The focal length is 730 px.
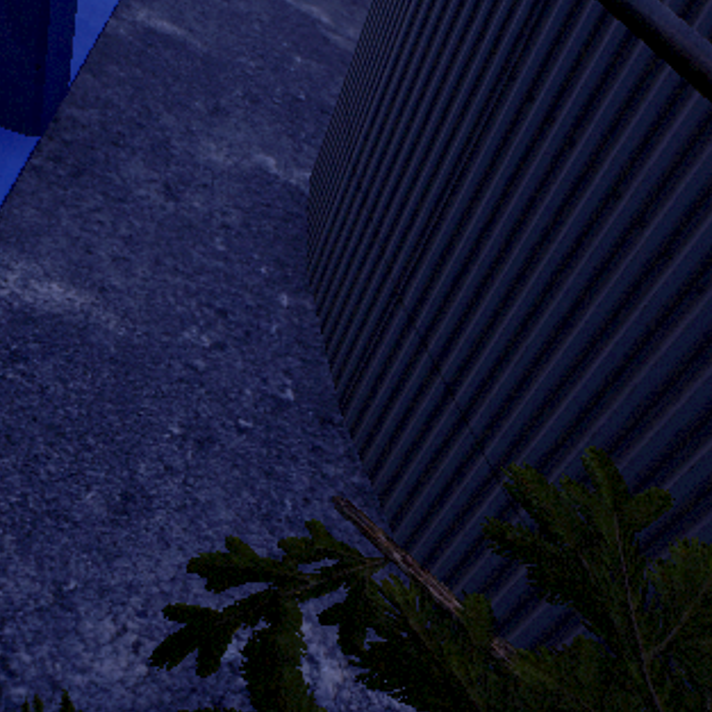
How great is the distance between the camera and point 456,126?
3903mm

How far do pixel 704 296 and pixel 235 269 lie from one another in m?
3.75

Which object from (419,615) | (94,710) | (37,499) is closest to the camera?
(419,615)

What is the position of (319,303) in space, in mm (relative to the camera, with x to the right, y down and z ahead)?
(-242, -352, 5526)

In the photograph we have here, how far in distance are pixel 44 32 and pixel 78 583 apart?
3.82 m

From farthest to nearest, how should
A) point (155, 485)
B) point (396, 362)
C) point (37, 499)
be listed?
point (396, 362) > point (155, 485) > point (37, 499)

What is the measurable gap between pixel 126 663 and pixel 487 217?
8.58ft

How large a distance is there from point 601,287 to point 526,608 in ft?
4.94

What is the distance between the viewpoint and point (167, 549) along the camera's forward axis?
3612 millimetres

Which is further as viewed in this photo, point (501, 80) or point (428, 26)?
point (428, 26)

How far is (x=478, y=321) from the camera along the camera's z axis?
141 inches

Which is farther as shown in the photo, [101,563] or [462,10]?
[462,10]

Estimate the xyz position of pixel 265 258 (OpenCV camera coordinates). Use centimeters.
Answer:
(-67, -71, 584)

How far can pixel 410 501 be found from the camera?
4039mm

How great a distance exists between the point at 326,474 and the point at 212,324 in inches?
53.4

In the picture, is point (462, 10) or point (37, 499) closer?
point (37, 499)

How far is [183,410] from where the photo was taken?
435cm

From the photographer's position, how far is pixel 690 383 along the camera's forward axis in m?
2.53

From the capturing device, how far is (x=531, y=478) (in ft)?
6.39

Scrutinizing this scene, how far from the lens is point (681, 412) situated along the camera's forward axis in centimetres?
257

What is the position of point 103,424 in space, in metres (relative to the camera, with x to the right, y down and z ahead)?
(-1.35, 0.40, 4.07)

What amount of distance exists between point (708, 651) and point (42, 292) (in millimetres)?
4203

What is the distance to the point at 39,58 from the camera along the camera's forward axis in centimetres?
546
